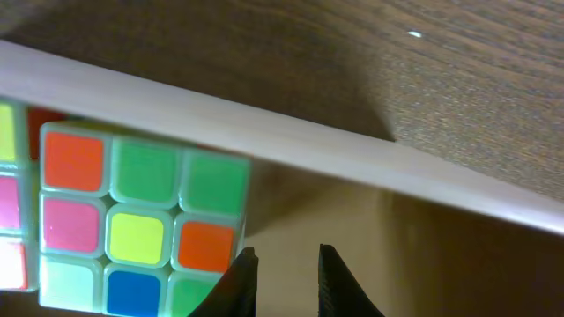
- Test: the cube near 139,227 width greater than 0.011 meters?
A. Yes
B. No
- A.
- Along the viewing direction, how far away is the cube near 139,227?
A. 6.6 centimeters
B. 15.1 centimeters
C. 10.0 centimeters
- C.
